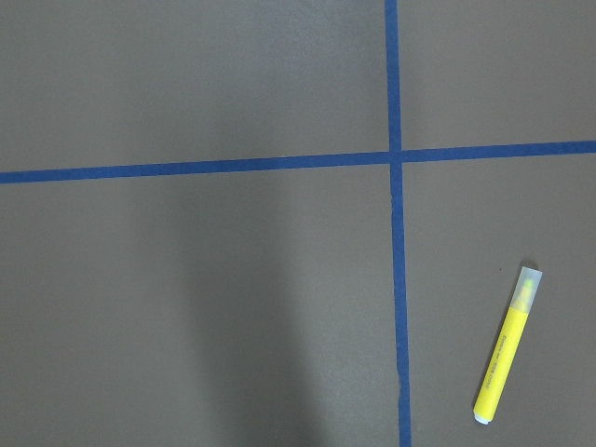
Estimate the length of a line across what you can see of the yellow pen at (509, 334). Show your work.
Real size: about 13.2 cm
Opposite edges: (480, 422), (532, 269)
Size in the image = sqrt((532 - 480)^2 + (422 - 269)^2) = 162 px
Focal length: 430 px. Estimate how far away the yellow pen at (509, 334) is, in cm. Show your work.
Depth = focal length * real size / size in the image = 430 * 13.2 / 162 = 35.0 cm
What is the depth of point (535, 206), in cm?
35.2
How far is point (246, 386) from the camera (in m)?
0.375
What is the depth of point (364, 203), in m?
0.361
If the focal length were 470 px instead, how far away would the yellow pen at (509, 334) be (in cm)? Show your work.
Depth = focal length * real size / size in the image = 470 * 13.2 / 162 = 38.3 cm
